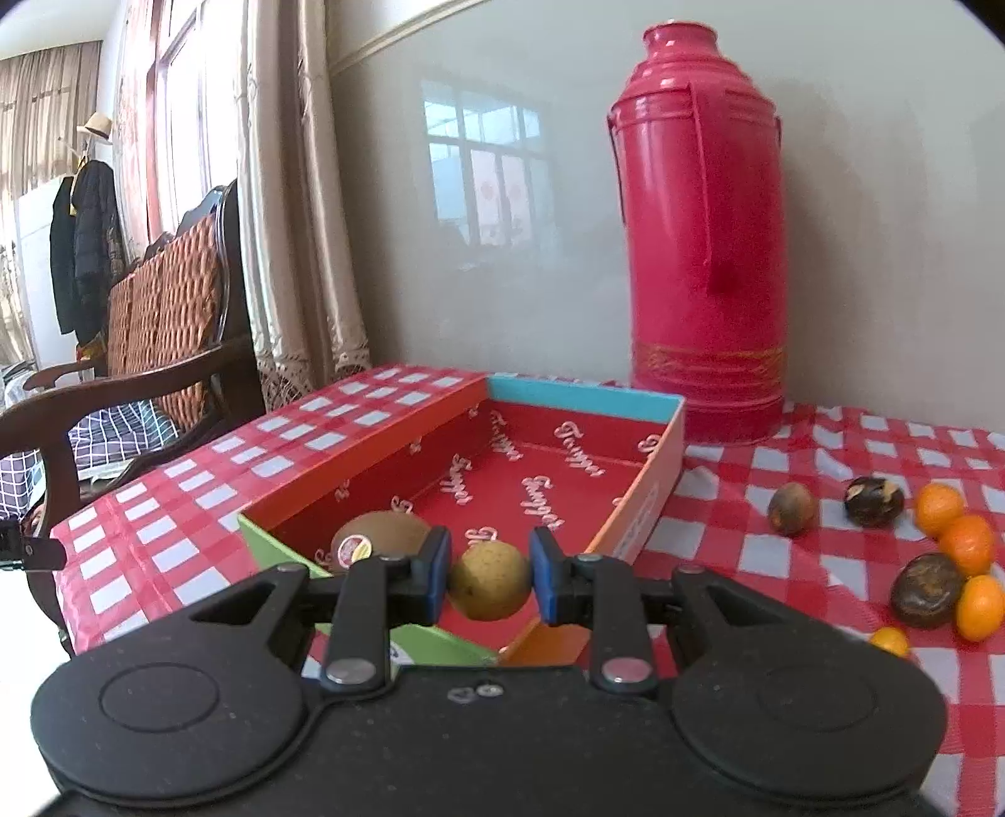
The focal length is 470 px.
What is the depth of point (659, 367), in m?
0.358
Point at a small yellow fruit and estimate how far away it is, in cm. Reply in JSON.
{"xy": [490, 580], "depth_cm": 11.3}
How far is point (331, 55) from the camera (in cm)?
59.9
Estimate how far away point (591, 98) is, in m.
0.426
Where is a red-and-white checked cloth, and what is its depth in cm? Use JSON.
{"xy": [158, 545], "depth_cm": 28.2}
